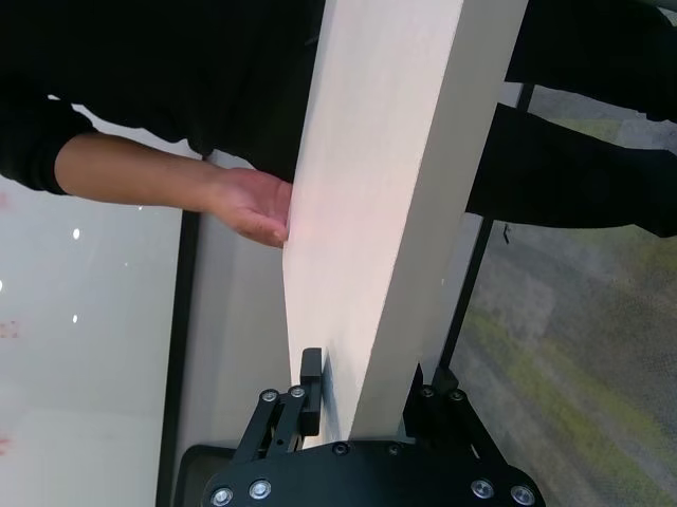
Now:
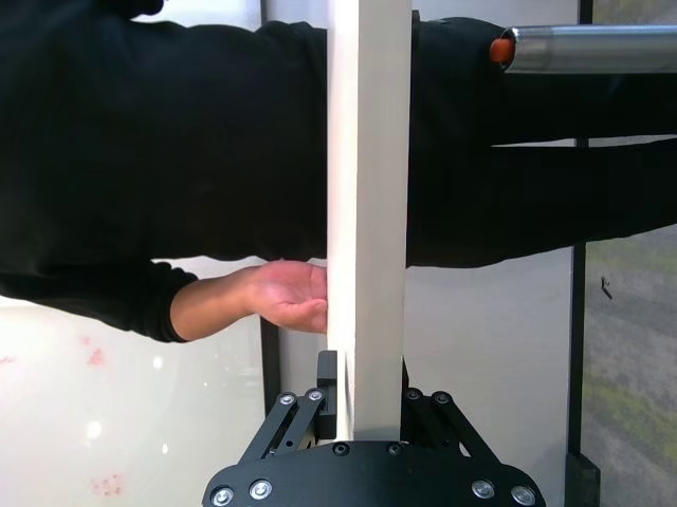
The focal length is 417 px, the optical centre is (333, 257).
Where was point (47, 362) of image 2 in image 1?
out of view
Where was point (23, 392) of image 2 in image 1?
out of view
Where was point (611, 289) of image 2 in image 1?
[510, 235]
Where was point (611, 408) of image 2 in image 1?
[481, 334]
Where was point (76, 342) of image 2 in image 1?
out of view
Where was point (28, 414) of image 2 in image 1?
out of view
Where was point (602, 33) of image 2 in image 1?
out of view
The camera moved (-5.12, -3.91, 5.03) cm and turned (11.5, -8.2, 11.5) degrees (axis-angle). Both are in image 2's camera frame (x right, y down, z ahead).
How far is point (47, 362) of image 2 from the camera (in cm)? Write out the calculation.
Match in image 1: out of view, so can't triangulate
Depth ≈ 126.6 cm
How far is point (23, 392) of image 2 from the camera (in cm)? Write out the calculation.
Match in image 1: out of view, so can't triangulate
Depth ≈ 126.9 cm
